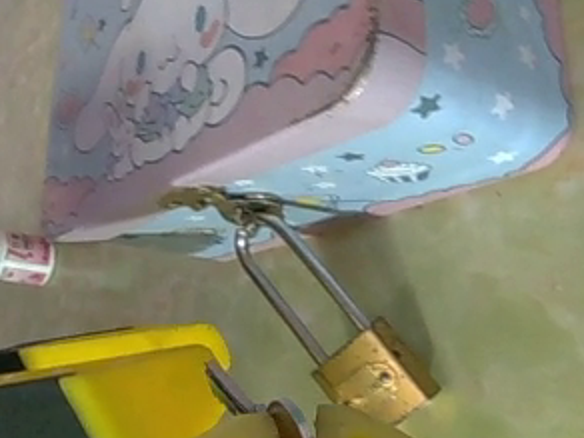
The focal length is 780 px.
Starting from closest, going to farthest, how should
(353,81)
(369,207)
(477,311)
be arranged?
(353,81), (477,311), (369,207)

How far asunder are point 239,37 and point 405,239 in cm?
8.5

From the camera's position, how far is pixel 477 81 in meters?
0.175

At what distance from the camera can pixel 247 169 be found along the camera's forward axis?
0.641 ft

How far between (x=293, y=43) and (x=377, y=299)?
101mm

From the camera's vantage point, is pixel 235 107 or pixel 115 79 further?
pixel 115 79

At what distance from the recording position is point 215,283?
1.060 ft

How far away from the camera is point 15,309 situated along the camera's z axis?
0.508 meters

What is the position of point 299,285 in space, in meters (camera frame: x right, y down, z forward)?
(0.002, 0.023, 0.280)

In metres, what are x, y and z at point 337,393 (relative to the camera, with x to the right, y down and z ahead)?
(0.013, 0.050, 0.231)

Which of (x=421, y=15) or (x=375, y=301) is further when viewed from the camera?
(x=375, y=301)

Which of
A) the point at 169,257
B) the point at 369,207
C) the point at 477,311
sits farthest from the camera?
the point at 169,257

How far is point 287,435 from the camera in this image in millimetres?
86

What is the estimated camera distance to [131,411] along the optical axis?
0.565ft

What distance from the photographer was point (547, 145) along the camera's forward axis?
0.196 meters

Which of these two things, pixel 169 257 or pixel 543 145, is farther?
pixel 169 257

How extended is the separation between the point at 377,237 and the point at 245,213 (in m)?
0.047

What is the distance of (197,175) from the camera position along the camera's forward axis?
0.662 feet

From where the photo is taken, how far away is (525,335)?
20.4cm

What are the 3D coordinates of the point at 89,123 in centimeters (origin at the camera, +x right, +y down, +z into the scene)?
(-6.9, -3.3, 26.4)

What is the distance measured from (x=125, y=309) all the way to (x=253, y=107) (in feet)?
0.735

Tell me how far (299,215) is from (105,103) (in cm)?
7.5

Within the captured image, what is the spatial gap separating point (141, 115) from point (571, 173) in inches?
4.85
